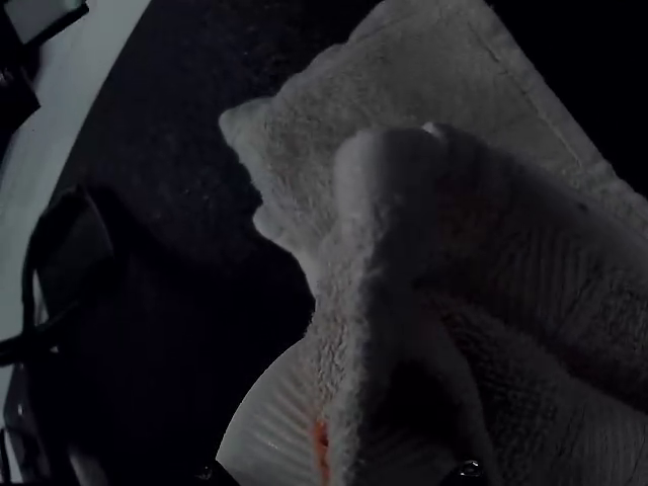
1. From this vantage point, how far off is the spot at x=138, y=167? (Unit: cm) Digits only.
32.8
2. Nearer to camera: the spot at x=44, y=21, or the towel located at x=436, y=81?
spot at x=44, y=21
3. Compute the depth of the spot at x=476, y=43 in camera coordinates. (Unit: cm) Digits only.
16.7
